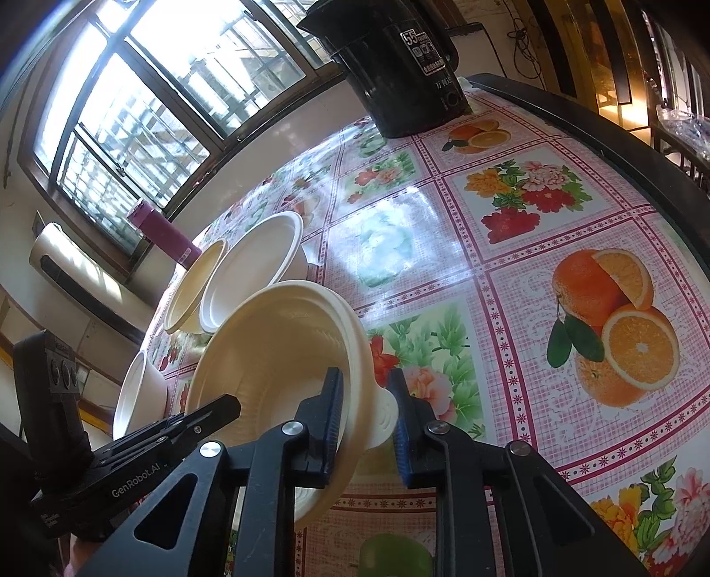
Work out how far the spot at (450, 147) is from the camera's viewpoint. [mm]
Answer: That's 255mm.
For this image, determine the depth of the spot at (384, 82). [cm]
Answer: It's about 26.9cm away.
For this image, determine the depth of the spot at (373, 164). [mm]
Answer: Close to 326mm.
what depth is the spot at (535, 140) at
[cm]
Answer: I'd say 19.0cm.
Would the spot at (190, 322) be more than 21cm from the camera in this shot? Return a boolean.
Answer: true
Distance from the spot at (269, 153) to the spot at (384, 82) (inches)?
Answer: I get 41.0in.
